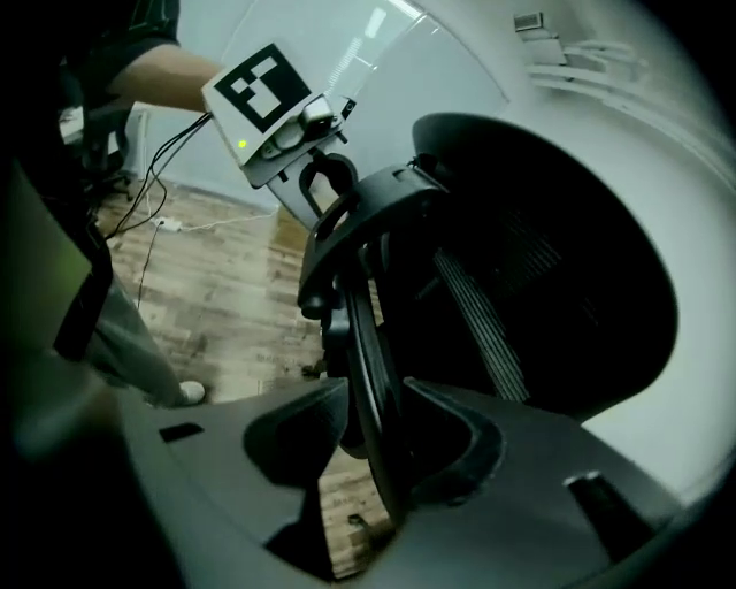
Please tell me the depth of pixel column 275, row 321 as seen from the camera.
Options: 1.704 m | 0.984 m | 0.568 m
0.984 m
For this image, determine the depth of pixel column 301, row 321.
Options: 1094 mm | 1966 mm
1094 mm
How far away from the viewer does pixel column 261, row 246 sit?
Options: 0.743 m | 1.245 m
1.245 m
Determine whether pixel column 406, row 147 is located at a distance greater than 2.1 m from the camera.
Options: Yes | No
No
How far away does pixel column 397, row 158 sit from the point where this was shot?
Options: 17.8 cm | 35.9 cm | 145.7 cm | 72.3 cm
145.7 cm
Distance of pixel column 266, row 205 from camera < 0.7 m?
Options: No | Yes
No
